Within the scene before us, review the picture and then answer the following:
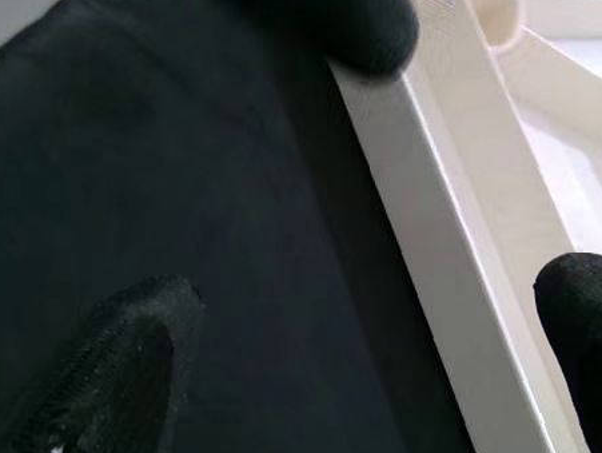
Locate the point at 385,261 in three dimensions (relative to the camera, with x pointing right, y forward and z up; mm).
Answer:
(32, 204, -13)

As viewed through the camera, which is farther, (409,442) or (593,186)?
(593,186)

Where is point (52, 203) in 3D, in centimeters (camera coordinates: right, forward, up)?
(-7.5, 16.6, 0.7)

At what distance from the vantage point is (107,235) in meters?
0.169

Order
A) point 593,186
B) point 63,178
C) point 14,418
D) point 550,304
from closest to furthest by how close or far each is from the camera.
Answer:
point 14,418
point 550,304
point 63,178
point 593,186

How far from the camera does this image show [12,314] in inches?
5.94

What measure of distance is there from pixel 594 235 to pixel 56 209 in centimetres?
22.5

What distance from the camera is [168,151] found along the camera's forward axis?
18.7cm

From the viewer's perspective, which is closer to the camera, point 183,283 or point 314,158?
point 183,283

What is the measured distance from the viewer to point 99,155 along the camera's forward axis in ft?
0.583

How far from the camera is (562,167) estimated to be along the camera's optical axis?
25.7 centimetres

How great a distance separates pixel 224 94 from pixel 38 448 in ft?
0.526

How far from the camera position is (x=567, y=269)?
9.1 centimetres

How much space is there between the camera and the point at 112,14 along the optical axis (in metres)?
0.201

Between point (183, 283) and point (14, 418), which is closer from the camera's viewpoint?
point (14, 418)

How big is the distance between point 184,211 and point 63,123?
4.8cm

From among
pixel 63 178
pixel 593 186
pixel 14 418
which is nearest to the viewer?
pixel 14 418

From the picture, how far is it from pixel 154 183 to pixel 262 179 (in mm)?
38

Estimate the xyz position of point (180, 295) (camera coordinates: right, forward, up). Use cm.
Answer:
(-2.1, 9.6, -1.2)

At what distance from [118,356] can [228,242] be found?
0.111 metres

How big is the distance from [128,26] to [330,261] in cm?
11.3

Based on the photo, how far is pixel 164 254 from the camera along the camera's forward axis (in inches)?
6.79

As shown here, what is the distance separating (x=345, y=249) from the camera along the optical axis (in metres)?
0.199
